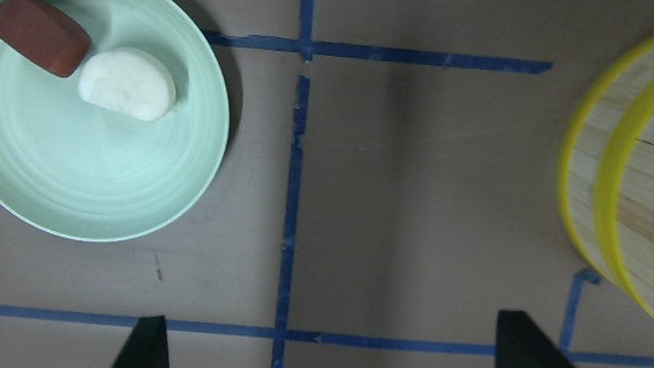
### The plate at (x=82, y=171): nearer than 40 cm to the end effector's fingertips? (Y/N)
Y

